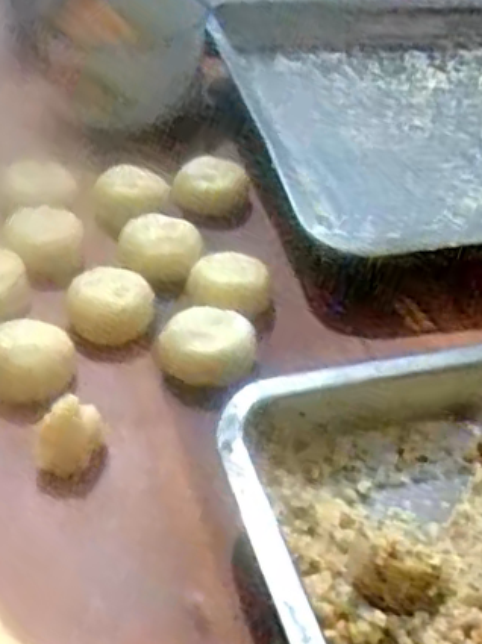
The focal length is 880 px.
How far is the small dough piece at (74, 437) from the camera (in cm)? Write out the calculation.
Opposite edges: (70, 394), (70, 480)
True size ≈ 4.4 cm
Size in pixels = 480 − 394 = 86 px
Distance from the camera = focal length × true size ÷ size in pixels = 880 × 4.4 ÷ 86 = 45.0 cm
